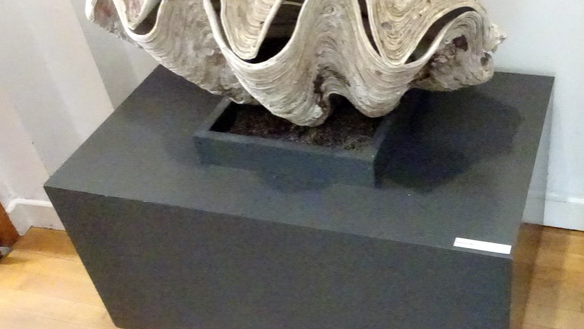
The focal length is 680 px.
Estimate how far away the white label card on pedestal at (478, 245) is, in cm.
105.6
